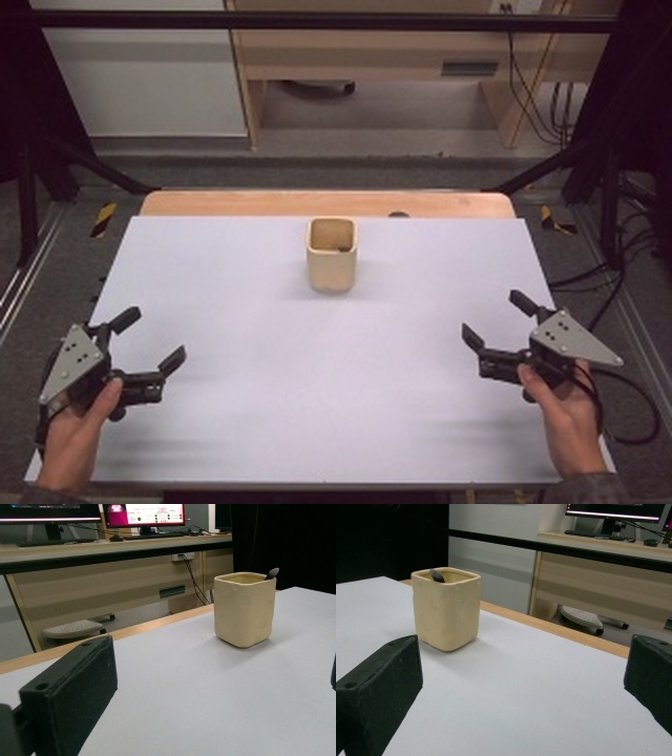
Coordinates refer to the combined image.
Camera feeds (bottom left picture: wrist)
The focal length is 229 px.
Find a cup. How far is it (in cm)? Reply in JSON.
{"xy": [244, 607], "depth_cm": 34.3}
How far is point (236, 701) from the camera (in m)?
0.269
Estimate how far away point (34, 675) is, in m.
0.332
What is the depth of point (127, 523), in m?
1.688
